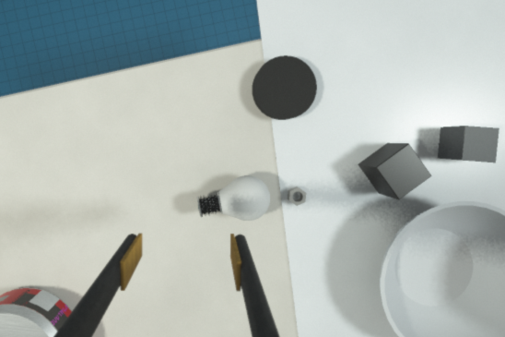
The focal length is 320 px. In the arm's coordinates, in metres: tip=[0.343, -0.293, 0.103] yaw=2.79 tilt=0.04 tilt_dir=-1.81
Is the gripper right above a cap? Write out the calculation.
Cap: at (284, 88)
Where the gripper would land: (194, 204)
Offset right in the image ~ 0.067 m
Offset up in the image ~ 0.092 m
Image right, in the arm's axes = (cos(yaw), sin(yaw)) = (cos(2.79), sin(2.79)) = (-0.939, 0.344)
Image up, in the arm's axes = (-sin(yaw), cos(yaw)) = (-0.344, -0.939)
Move = offset right * image right + offset up * image up = 0.067 * (-0.939, 0.344) + 0.092 * (-0.344, -0.939) = (-0.095, -0.063) m
New position = tip + move = (0.343, -0.293) + (-0.095, -0.063) = (0.248, -0.356) m
Length of the move = sqrt((-0.095)**2 + (-0.063)**2) = 0.114 m
Lined up (within 0.02 m)? 0.114 >= 0.02, so no
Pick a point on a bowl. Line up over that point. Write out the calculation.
Bowl: at (449, 283)
Where the gripper would land: (194, 204)
Offset right in the image ~ 0.205 m
Offset up in the image ~ -0.061 m
Image right, in the arm's axes = (cos(yaw), sin(yaw)) = (cos(2.79), sin(2.79)) = (-0.939, 0.344)
Image up, in the arm's axes = (-sin(yaw), cos(yaw)) = (-0.344, -0.939)
Move = offset right * image right + offset up * image up = 0.205 * (-0.939, 0.344) + (-0.061) * (-0.344, -0.939) = (-0.172, 0.128) m
New position = tip + move = (0.343, -0.293) + (-0.172, 0.128) = (0.171, -0.165) m
Length of the move = sqrt((-0.172)**2 + 0.128**2) = 0.214 m
Lined up before moving (within 0.02 m)? 0.214 >= 0.02, so no
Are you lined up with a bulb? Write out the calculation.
Bulb: at (238, 199)
Where the gripper would land: (194, 204)
Offset right in the image ~ 0.032 m
Offset up in the image ~ 0.009 m
Image right, in the arm's axes = (cos(yaw), sin(yaw)) = (cos(2.79), sin(2.79)) = (-0.939, 0.344)
Image up, in the arm's axes = (-sin(yaw), cos(yaw)) = (-0.344, -0.939)
Move = offset right * image right + offset up * image up = 0.032 * (-0.939, 0.344) + 0.009 * (-0.344, -0.939) = (-0.033, 0.003) m
New position = tip + move = (0.343, -0.293) + (-0.033, 0.003) = (0.310, -0.290) m
Length of the move = sqrt((-0.033)**2 + 0.003**2) = 0.033 m
Lined up (within 0.02 m)? 0.033 >= 0.02, so no
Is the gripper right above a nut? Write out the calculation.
Nut: at (299, 199)
Where the gripper would land: (194, 204)
Offset right in the image ~ 0.083 m
Offset up in the image ~ 0.005 m
Image right, in the arm's axes = (cos(yaw), sin(yaw)) = (cos(2.79), sin(2.79)) = (-0.939, 0.344)
Image up, in the arm's axes = (-sin(yaw), cos(yaw)) = (-0.344, -0.939)
Move = offset right * image right + offset up * image up = 0.083 * (-0.939, 0.344) + 0.005 * (-0.344, -0.939) = (-0.080, 0.024) m
New position = tip + move = (0.343, -0.293) + (-0.080, 0.024) = (0.263, -0.269) m
Length of the move = sqrt((-0.080)**2 + 0.024**2) = 0.084 m
Lined up (within 0.02 m)? 0.084 >= 0.02, so no
